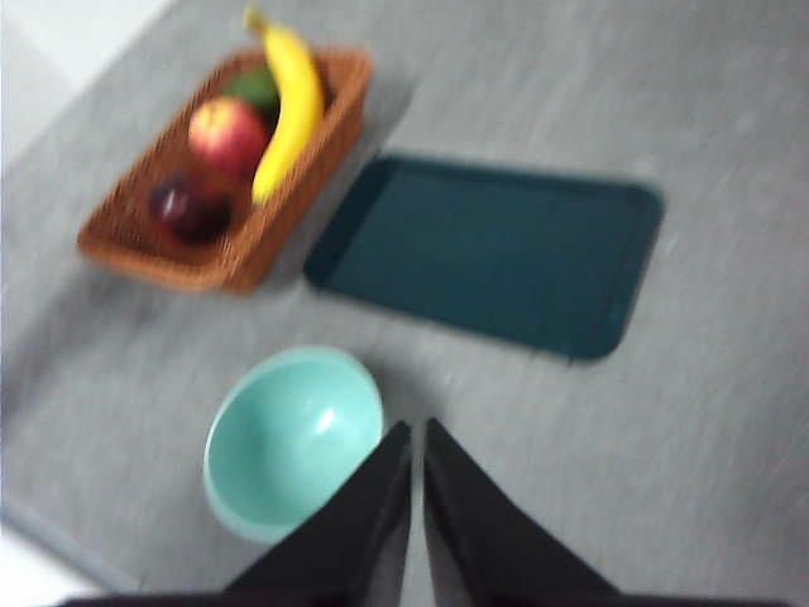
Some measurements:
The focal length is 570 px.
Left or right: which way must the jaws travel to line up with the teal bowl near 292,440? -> left
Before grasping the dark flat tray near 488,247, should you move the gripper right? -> yep
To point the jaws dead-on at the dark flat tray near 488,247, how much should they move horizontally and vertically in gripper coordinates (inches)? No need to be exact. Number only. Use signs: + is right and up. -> 2, -2
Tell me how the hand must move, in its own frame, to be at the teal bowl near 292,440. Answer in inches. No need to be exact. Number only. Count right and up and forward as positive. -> -3, -7, 9
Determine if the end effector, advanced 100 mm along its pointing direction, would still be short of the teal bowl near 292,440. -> yep
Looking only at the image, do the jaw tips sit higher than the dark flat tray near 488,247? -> nope
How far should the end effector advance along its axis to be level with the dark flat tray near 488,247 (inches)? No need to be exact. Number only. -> 13
